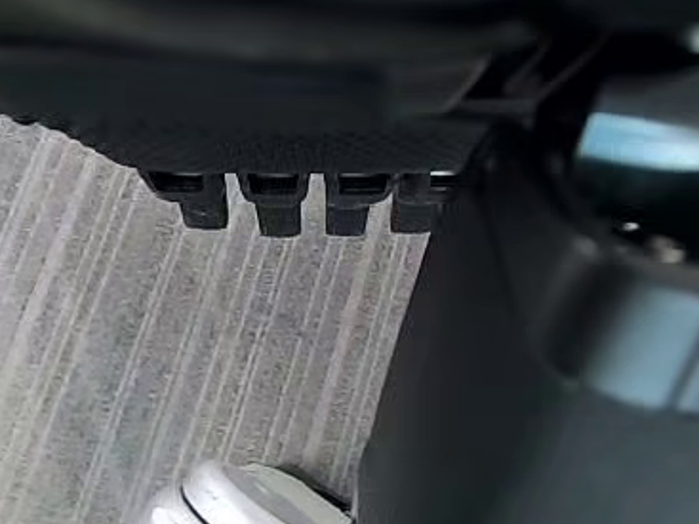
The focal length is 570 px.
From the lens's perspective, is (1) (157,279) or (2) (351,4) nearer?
(2) (351,4)

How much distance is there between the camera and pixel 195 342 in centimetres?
56.2

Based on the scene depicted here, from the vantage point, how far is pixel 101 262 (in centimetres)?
56.2

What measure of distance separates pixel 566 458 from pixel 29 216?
617 mm

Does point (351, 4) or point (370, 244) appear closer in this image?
point (351, 4)

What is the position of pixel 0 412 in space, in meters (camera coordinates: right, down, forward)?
(-0.330, 0.141, 0.502)

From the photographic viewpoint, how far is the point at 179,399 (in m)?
0.543

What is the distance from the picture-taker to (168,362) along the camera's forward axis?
55.0 cm

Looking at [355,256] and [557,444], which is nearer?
[557,444]

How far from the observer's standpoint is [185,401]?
0.543 m

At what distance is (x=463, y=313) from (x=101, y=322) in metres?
0.556

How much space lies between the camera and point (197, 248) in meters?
0.589

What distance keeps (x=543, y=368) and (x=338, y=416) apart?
0.546 meters

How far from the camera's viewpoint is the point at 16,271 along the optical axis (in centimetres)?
54.0

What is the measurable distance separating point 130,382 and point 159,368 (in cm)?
3.0

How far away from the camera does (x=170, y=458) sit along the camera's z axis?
52.5 centimetres

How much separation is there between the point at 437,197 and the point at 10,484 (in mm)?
544

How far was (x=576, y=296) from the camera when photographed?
46mm

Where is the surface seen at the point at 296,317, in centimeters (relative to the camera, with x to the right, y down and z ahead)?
(-5.6, 5.8, 59.2)

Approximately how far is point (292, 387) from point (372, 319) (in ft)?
0.374

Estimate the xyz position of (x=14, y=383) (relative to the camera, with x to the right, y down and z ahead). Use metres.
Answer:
(-0.321, 0.116, 0.512)
